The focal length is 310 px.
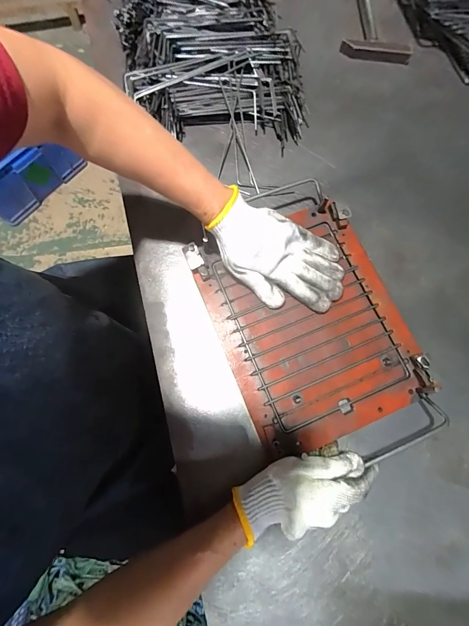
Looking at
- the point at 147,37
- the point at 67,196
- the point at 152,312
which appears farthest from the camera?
the point at 67,196

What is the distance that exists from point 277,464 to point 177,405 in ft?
0.466

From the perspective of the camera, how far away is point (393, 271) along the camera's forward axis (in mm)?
450

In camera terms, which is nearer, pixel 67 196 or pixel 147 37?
pixel 147 37

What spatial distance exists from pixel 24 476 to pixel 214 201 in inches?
11.83

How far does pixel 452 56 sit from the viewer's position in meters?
0.559

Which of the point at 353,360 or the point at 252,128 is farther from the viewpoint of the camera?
the point at 252,128

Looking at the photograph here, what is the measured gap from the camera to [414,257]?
0.459m

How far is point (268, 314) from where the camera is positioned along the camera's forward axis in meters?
0.413

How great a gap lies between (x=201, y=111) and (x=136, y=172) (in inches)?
9.87

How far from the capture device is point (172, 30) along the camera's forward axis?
480mm

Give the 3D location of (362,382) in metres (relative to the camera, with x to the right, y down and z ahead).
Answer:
(0.164, 0.090, 0.393)

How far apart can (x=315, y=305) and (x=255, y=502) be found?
24.2 centimetres

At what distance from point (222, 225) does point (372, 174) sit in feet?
0.961

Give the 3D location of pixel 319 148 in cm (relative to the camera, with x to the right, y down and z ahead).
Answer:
(14.0, -27.1, 50.3)

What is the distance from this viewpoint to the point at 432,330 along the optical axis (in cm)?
41.4

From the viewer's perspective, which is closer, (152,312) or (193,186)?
(193,186)

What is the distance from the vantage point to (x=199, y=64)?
0.478 m

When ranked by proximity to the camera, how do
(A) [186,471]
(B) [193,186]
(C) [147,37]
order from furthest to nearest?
(C) [147,37] → (A) [186,471] → (B) [193,186]

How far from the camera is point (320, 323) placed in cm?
41.2

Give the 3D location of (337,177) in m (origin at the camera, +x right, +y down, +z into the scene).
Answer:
(0.166, -0.218, 0.493)

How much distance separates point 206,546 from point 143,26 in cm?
72.0

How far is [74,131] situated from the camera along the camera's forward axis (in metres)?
0.278
